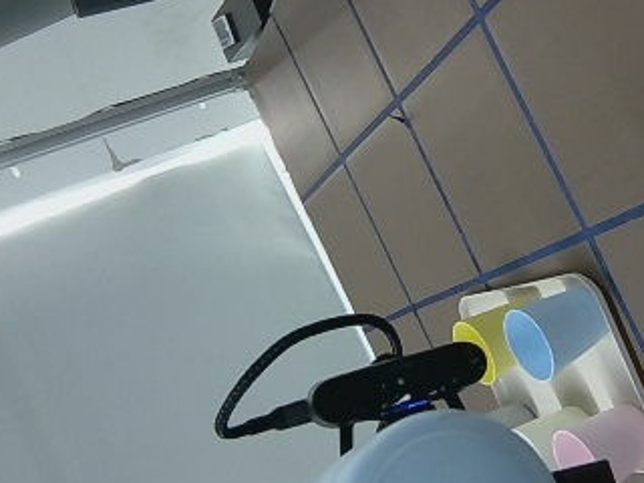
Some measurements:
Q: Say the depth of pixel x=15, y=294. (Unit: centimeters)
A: 252.2 cm
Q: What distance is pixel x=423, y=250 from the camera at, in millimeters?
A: 1231 mm
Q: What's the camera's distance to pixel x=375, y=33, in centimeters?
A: 111.7 cm
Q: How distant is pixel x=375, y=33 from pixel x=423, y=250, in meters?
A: 0.294 m
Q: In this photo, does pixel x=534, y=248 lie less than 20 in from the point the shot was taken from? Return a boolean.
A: false
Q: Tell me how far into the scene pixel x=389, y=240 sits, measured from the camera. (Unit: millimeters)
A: 1318 mm
